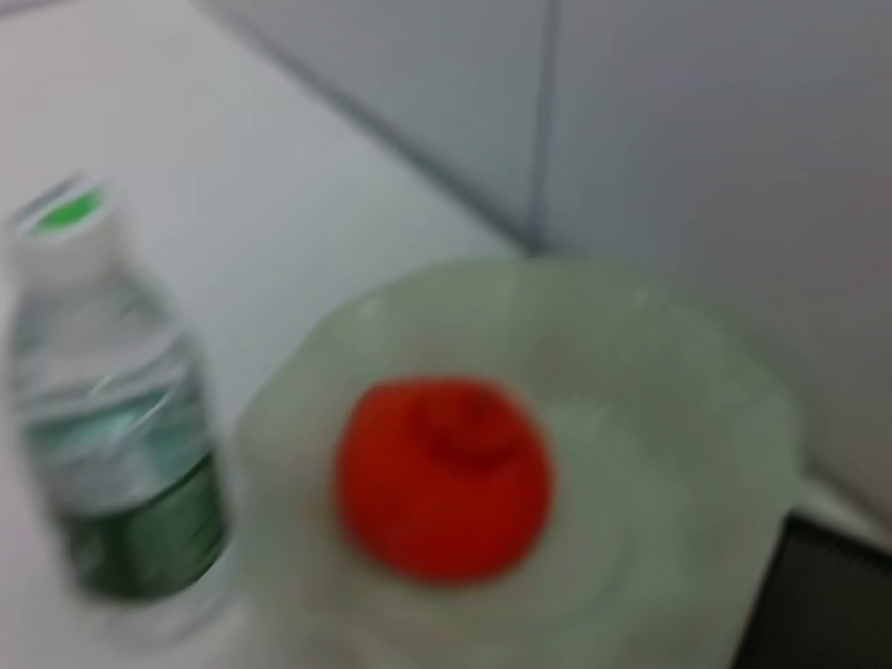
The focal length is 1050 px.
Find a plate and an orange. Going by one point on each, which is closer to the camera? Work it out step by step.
Plate: pixel (676, 442), depth ≈ 45.3 cm
Orange: pixel (446, 475), depth ≈ 38.9 cm
Comparison: 38.9 < 45.3
Answer: orange
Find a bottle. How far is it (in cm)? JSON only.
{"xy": [111, 425], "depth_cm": 31.8}
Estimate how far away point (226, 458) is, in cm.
38.8
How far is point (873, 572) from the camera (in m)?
0.310
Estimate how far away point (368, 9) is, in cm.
60.0
